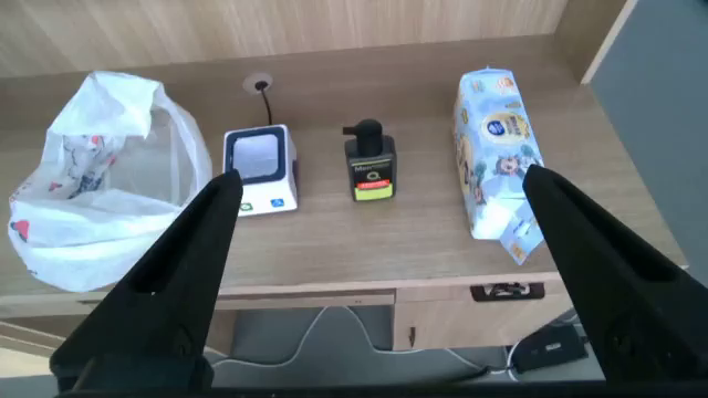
More than 110cm between the camera and pixel (x=437, y=234)?
No.
More than 200cm between the camera and pixel (x=214, y=32)?
No.
More than 100cm between the camera and pixel (x=87, y=30)?
No.
More than 110cm between the camera and pixel (x=118, y=85)?
No.
